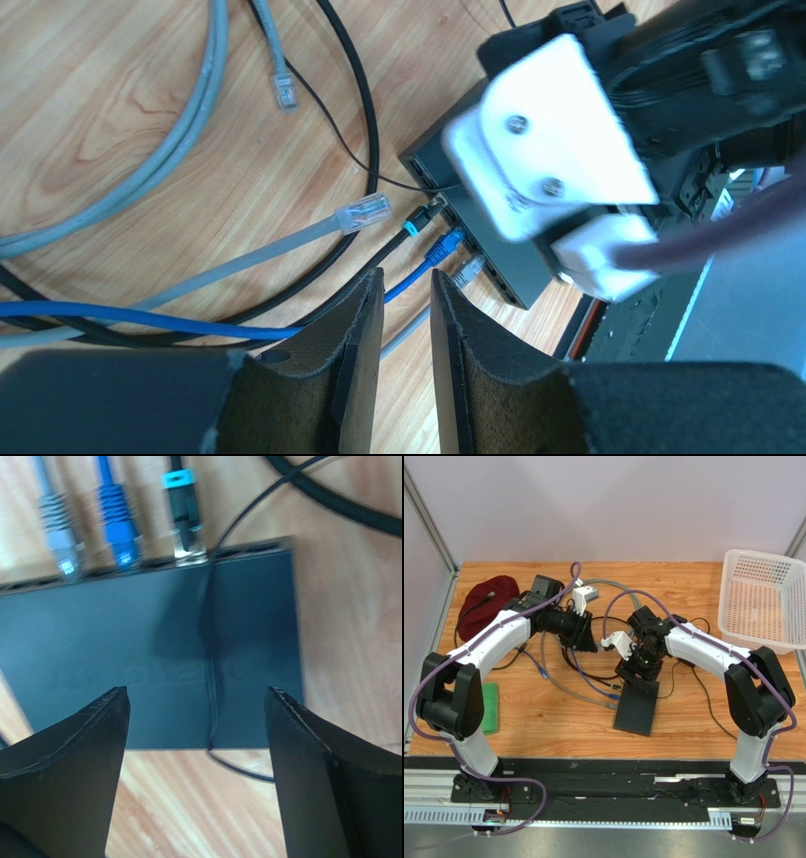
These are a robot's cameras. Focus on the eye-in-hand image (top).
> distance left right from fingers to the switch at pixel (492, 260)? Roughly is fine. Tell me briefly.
Should be 62 mm right.
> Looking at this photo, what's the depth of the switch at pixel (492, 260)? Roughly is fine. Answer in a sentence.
It's about 307 mm away.
